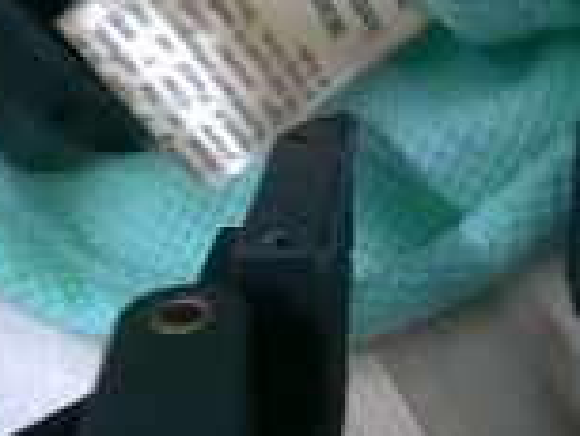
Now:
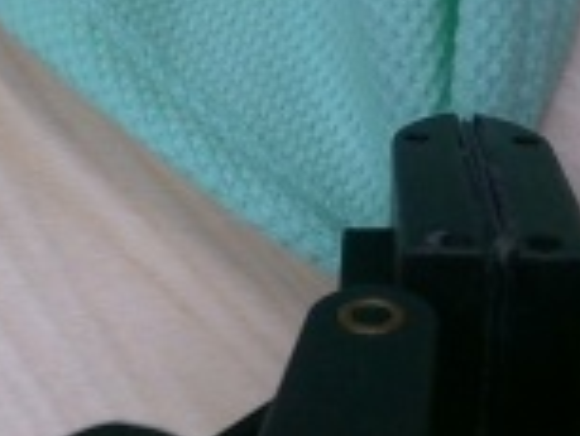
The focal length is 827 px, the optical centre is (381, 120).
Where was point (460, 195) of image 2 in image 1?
on the gripper
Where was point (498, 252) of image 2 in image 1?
on the gripper
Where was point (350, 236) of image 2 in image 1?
on the gripper
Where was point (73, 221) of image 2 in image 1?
out of view
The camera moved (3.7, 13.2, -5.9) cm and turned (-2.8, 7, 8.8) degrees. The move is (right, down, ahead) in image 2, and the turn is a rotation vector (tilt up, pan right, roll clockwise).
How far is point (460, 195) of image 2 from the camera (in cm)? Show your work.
Same point in image 1: it moves with the camera, so can't triangulate
Depth ≈ 8.2 cm
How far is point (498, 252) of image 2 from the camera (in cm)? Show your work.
Same point in image 1: it moves with the camera, so can't triangulate
Depth ≈ 7.4 cm
